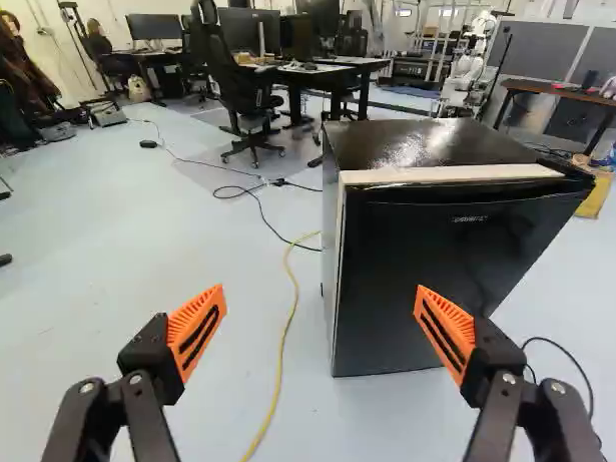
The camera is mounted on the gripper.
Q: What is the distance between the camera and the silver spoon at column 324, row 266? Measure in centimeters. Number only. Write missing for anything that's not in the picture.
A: missing
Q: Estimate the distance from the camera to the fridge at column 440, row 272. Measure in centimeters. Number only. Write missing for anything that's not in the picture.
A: 52
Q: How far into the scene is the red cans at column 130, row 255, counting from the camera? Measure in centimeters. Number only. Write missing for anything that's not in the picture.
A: missing
